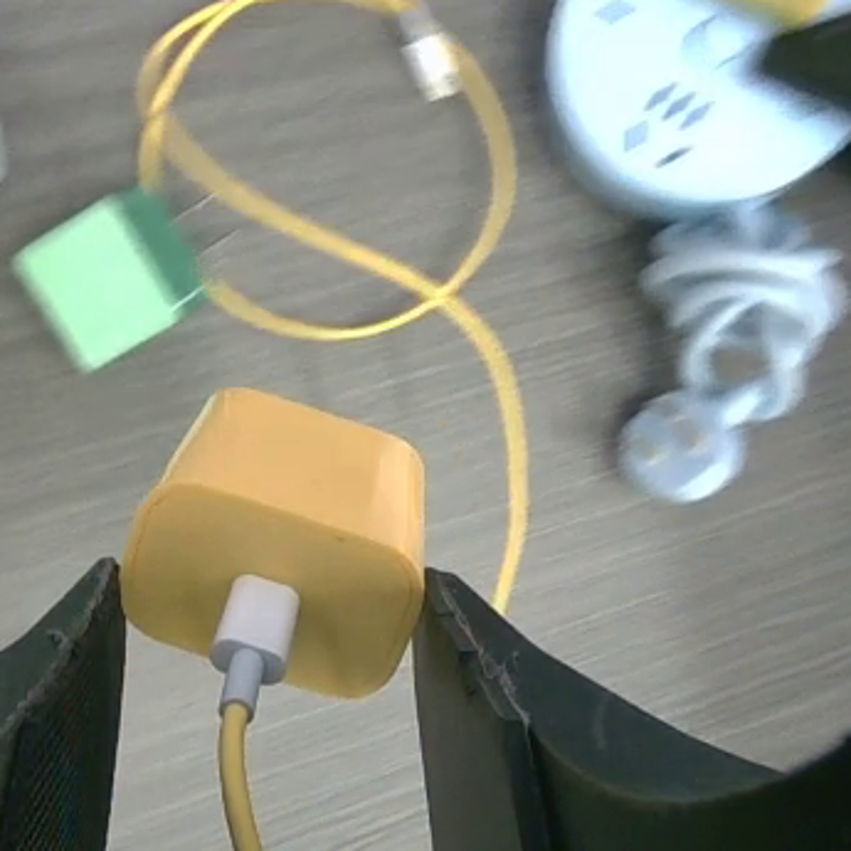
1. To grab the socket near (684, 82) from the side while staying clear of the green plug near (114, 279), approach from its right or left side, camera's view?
right
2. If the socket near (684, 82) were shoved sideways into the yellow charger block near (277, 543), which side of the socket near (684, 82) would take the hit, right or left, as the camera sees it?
left
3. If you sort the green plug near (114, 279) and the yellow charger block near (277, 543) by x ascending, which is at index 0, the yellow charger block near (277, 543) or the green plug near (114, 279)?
the green plug
